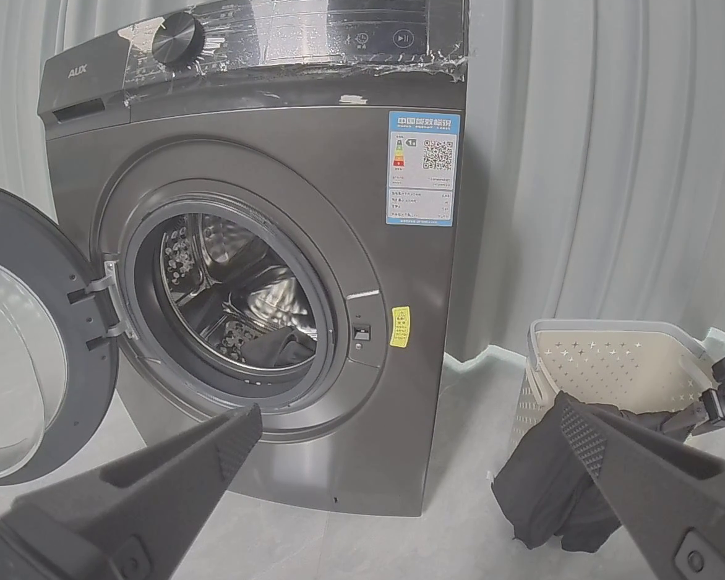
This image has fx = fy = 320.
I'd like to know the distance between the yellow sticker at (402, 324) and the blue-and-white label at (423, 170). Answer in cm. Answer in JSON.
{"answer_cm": 17.3}
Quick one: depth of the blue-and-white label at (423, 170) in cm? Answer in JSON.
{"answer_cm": 28.6}
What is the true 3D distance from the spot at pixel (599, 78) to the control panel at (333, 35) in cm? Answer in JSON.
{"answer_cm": 85.7}
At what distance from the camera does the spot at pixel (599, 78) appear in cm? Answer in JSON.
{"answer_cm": 61.8}
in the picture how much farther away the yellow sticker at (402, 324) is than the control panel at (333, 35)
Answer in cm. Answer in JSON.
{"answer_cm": 13.0}
